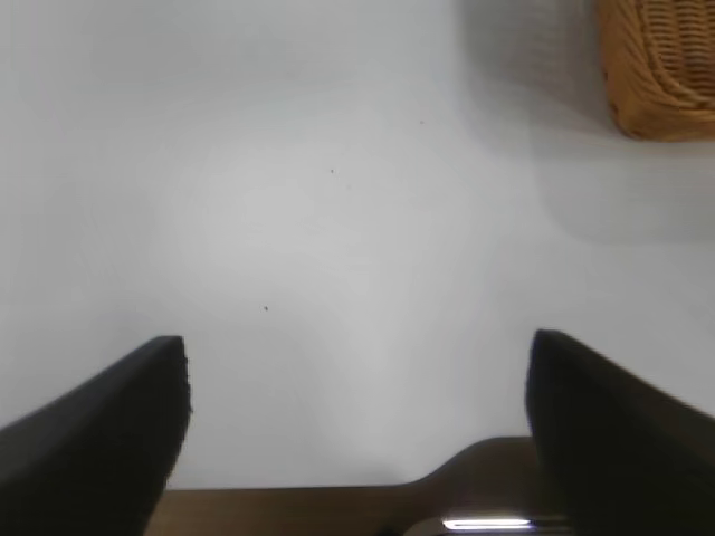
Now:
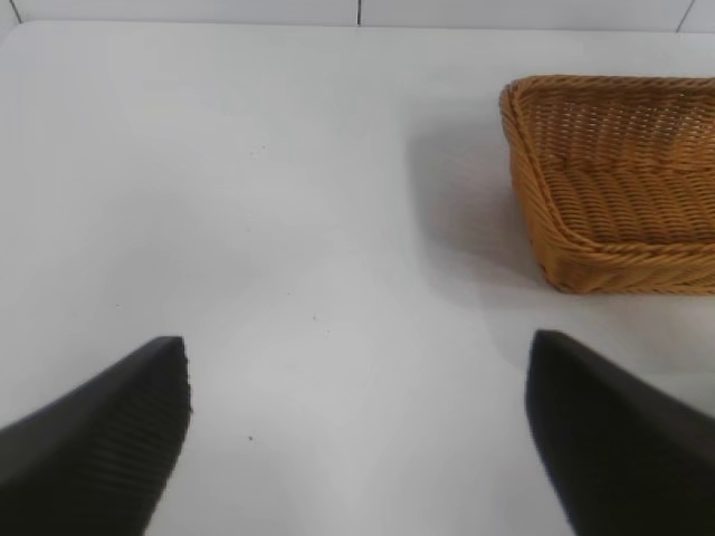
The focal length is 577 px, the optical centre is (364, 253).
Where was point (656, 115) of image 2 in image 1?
out of view
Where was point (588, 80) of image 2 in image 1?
out of view
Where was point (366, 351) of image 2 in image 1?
[398, 210]
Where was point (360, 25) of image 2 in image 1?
out of view
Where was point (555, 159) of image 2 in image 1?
out of view
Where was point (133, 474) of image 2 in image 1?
on the gripper
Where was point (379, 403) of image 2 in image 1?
[410, 271]
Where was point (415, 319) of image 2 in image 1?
[455, 172]
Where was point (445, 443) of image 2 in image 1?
[480, 318]
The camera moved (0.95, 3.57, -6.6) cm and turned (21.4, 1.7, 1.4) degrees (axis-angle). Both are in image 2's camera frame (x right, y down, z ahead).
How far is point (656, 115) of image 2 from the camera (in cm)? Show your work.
In image 1: out of view, so can't triangulate
Estimated depth ≈ 49.9 cm
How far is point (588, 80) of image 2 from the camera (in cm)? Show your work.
In image 1: out of view, so can't triangulate
Estimated depth ≈ 48.4 cm
